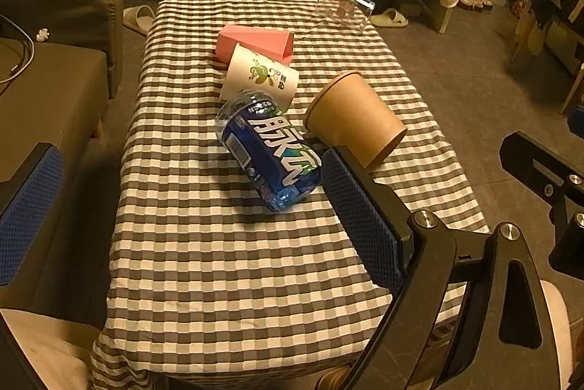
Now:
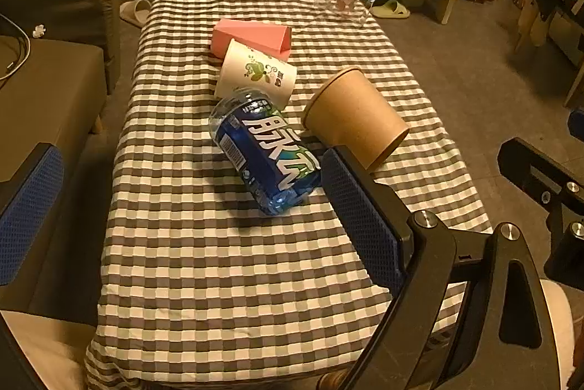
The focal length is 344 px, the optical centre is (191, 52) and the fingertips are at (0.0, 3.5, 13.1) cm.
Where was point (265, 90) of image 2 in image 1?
[269, 92]
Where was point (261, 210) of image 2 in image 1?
[265, 207]
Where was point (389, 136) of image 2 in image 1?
[387, 136]
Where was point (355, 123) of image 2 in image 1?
[354, 123]
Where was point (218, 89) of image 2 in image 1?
[224, 92]
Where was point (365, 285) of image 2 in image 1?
[365, 279]
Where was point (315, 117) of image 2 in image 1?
[317, 118]
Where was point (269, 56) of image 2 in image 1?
[272, 60]
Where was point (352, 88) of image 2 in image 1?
[352, 90]
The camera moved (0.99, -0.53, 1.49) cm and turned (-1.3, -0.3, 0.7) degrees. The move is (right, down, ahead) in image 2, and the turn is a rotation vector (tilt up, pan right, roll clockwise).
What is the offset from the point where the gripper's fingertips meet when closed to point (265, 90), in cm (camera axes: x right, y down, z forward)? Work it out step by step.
Same point in image 1: (269, 92)
Lens distortion: small
Without the rotation = (269, 92) rotated by (1.3, 0.3, -0.7) degrees = (271, 83)
Parallax in y = 83 - 90 = -7 px, too small to triangulate
Depth ≈ 36.0 cm
Right of the camera ≈ 7.9 cm
Down from the camera ≈ 4.0 cm
From the fingertips = (right, down, depth) - fingertips = (7.9, 4.0, 36.0) - (0.0, 3.5, 13.1) = (7.9, 0.5, 22.9) cm
Between the fingers? no
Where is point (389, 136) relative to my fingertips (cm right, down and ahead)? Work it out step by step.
Same point in image 1: (387, 136)
Lens distortion: too large to triangulate
Depth ≈ 26.6 cm
Right of the camera ≈ 17.8 cm
Down from the camera ≈ 7.5 cm
From the fingertips = (right, down, depth) - fingertips = (17.8, 7.5, 26.6) - (0.0, 3.5, 13.1) = (17.8, 4.0, 13.5) cm
Between the fingers? no
